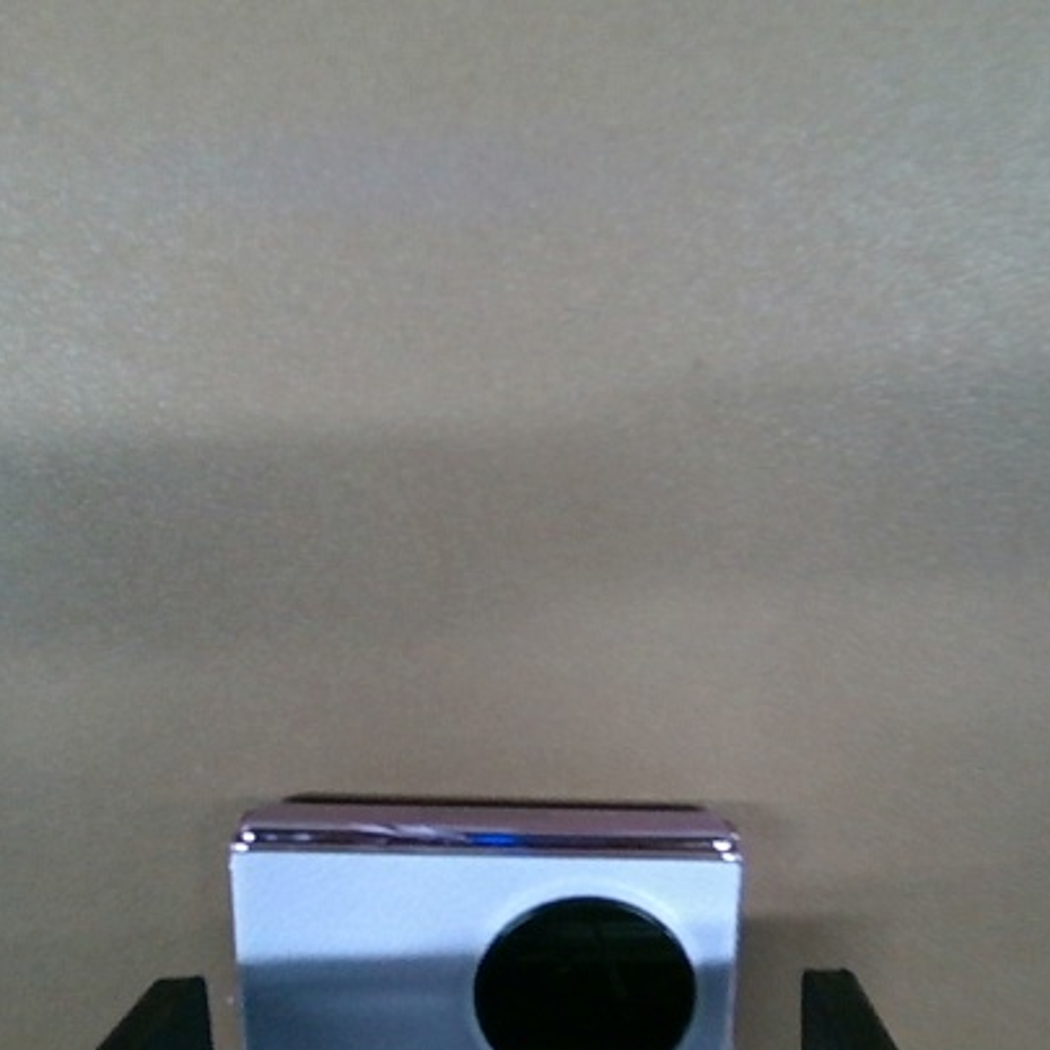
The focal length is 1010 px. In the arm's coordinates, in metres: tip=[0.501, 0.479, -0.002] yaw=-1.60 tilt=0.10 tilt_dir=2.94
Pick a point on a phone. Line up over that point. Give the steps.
Phone: pixel (486, 999)
Spot straight below the gripper: (507, 991)
Offset right in the picture ≈ -0.001 m
Offset up in the picture ≈ 0.011 m
Picture right, in the arm's axes = (cos(yaw), sin(yaw)) = (cos(-1.60), sin(-1.60)) = (-0.029, -1.000)
Picture up, in the arm's axes = (-sin(yaw), cos(yaw)) = (1.000, -0.029)
Move = offset right × picture right + offset up × picture up = -0.001 × (-0.029, -1.000) + 0.011 × (1.000, -0.029) = (0.011, 0.001) m
Goal = tip + move = (0.501, 0.479) + (0.011, 0.001) = (0.512, 0.480) m
Distance to move = √(0.011² + 0.001²) = 0.011 m
Lined up already (within 0.02 m)? 0.011 < 0.02, so yes
